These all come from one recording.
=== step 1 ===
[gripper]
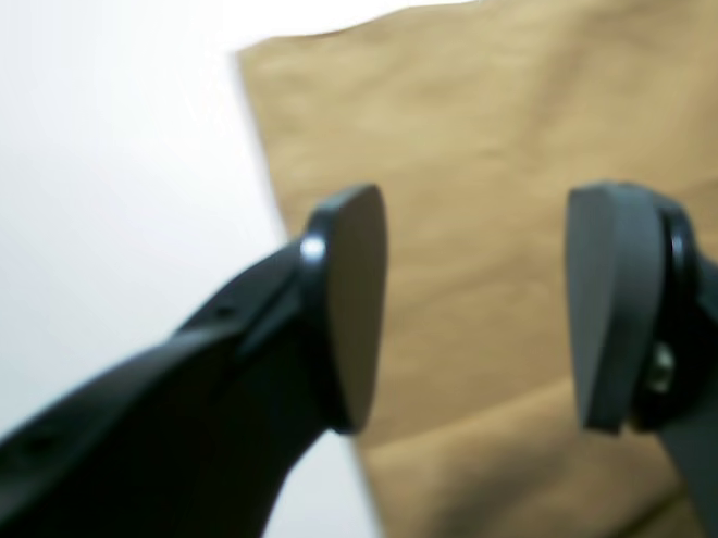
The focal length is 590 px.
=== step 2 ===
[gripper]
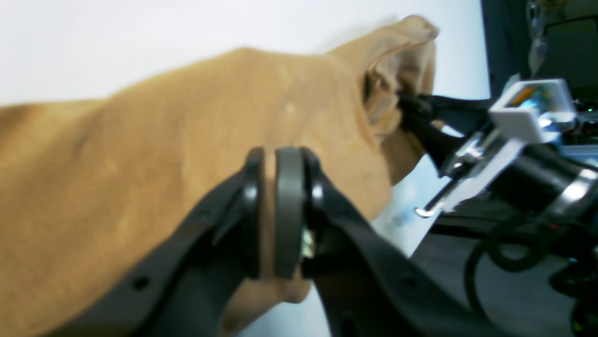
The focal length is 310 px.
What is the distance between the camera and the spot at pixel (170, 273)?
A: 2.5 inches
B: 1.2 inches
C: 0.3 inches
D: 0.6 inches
A
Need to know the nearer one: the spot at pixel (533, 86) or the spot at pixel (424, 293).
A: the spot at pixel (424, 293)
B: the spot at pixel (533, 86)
A
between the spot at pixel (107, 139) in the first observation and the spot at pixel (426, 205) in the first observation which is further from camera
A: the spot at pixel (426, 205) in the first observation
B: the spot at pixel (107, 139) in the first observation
B
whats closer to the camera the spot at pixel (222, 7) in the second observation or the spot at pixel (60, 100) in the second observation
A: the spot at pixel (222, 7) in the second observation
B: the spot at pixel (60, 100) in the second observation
B
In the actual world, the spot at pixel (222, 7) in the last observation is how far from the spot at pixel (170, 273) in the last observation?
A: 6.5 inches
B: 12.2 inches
A
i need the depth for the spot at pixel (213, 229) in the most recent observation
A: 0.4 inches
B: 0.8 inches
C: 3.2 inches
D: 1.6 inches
C
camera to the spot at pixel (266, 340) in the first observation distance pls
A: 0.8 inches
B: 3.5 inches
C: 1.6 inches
B
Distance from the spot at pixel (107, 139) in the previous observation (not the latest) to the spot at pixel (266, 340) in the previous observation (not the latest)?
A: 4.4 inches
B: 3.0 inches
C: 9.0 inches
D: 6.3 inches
C
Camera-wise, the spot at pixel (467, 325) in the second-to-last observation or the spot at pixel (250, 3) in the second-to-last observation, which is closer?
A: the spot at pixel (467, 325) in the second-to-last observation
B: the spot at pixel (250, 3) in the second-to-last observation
A
